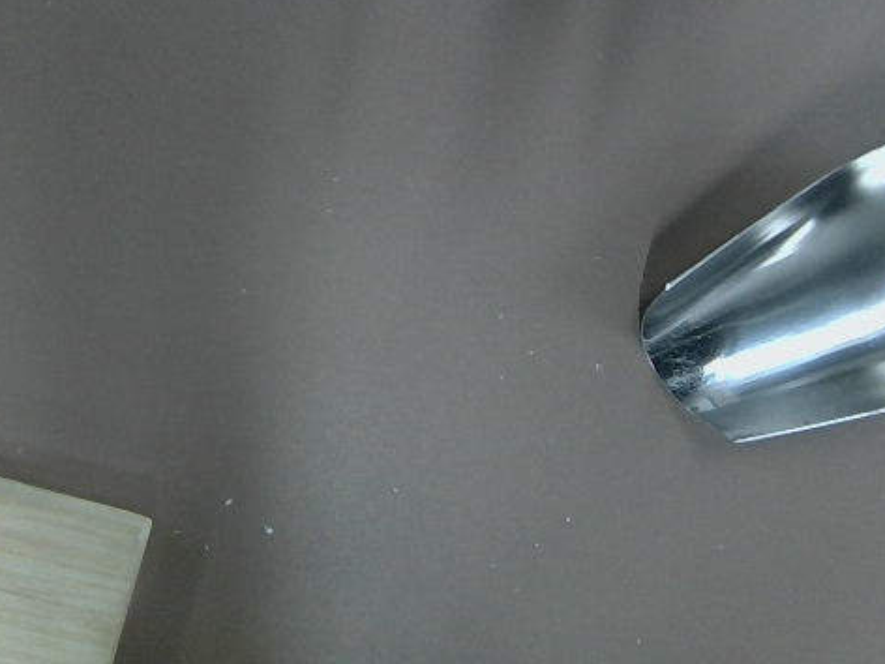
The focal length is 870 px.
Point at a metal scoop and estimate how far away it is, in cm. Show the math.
Position in the image: (848, 299)
Endpoints: (817, 180), (871, 414)
Size in pixels = √((871 - 817)² + (414 - 180)²) = 240 px
True size ≈ 9.1 cm
Distance from the camera = focal length × true size / size in pixels = 870 × 9.1 / 240 = 33.0 cm
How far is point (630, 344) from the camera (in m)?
0.342
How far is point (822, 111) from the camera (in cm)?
33.7
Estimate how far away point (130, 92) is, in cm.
31.7
